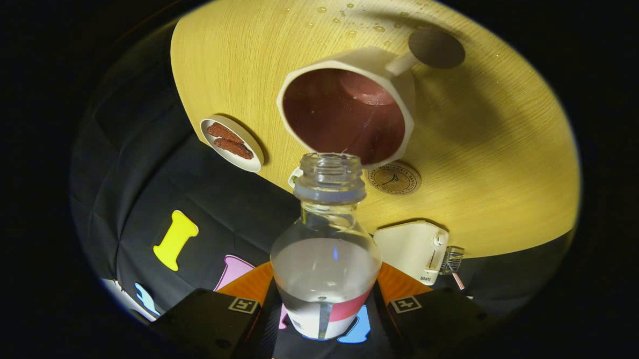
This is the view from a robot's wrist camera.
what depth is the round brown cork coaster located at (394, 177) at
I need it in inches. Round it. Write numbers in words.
eleven inches
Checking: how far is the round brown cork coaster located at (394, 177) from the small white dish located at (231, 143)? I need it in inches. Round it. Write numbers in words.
fifteen inches
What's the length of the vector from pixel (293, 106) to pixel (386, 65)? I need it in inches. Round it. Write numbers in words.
three inches
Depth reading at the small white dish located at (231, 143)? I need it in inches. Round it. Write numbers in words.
sixteen inches
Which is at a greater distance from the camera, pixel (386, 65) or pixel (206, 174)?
pixel (206, 174)
